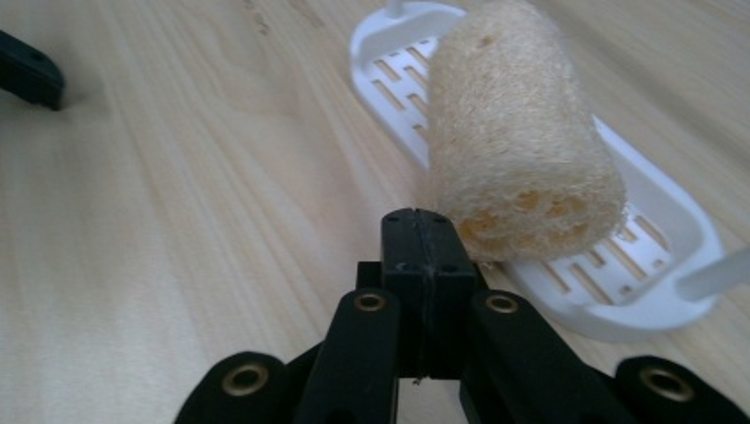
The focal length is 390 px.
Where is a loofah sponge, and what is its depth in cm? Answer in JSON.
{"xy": [528, 189], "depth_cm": 10.4}
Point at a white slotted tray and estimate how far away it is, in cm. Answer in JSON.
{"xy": [623, 292], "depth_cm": 12.9}
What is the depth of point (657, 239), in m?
0.140
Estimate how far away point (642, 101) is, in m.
0.179
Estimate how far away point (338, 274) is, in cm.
13.0
